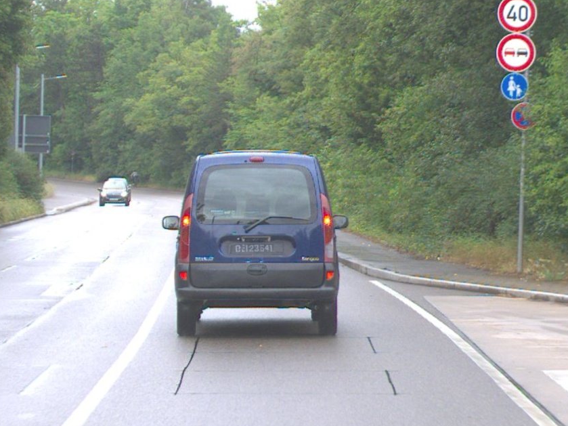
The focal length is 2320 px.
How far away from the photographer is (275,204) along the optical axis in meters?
22.1

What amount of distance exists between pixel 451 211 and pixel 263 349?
28.3 m

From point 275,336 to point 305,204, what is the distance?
149 centimetres

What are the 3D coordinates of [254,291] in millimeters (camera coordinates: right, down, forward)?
(-279, 739, 21916)

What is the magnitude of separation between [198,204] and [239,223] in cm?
44

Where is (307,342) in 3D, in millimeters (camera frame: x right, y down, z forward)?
(223, 1216, 21928)

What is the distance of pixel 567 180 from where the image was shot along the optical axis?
110 feet

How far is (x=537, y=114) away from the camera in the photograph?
35504 millimetres

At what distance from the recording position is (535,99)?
37.5 meters

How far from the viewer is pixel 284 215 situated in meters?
22.1

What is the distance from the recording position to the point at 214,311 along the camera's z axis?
2239 centimetres

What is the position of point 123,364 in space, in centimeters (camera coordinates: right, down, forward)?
(-132, 124, 1921)

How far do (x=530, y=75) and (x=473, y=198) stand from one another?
9.58 m

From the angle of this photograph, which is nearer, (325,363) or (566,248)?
(325,363)

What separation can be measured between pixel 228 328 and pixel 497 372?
572 centimetres

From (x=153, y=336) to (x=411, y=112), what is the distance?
3677cm

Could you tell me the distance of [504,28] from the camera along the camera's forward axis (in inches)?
1694

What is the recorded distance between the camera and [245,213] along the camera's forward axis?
72.5 ft

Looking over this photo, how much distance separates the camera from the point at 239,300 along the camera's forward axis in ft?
72.0
